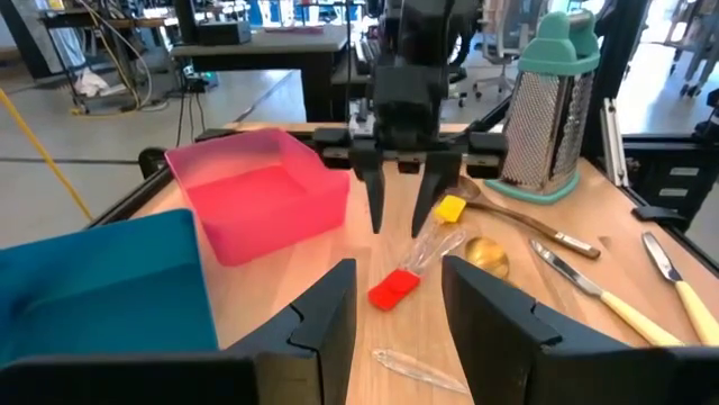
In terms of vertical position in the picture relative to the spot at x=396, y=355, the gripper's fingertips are further up.
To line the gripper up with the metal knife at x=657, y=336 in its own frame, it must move 15.5 cm down.
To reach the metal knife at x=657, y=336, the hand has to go right.
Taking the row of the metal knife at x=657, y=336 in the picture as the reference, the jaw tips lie above it.
